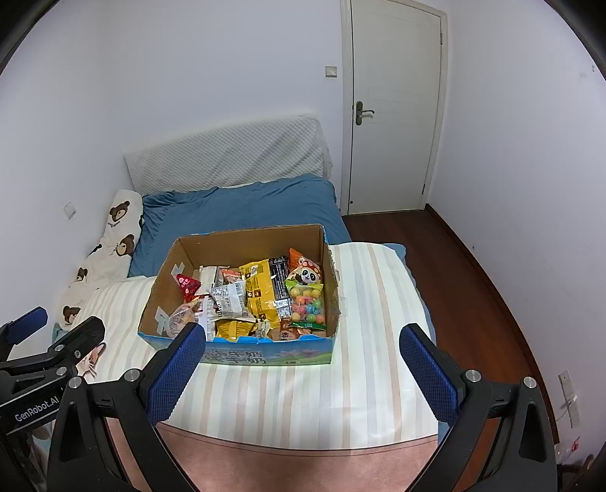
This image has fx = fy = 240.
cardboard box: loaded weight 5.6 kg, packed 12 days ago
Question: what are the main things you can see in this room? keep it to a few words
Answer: bed, box of snacks, pillow, door, robot grippers

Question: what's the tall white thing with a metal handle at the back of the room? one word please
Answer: door

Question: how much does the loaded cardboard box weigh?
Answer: 5.6 kg

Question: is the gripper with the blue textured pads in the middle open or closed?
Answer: it's wide open

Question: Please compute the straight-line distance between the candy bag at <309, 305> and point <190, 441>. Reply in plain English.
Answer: The actual distance between the candy bag at <309, 305> and point <190, 441> is close to 372 mm.

